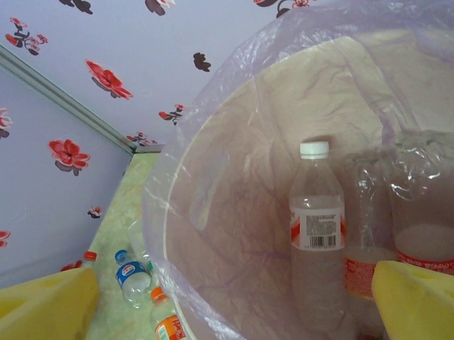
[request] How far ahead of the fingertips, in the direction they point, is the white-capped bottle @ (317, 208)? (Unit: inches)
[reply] Roughly 7.7 inches
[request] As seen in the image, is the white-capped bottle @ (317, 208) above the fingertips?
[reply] Yes
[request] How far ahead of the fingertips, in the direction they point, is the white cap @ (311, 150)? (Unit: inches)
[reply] Roughly 8.9 inches
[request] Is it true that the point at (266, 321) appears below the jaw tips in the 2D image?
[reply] Yes
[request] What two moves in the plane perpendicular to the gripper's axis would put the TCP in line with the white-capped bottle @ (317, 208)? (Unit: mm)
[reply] Right 97 millimetres; down 97 millimetres
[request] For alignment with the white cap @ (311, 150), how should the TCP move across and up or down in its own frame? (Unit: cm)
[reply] Right 9.1 centimetres; down 3.9 centimetres
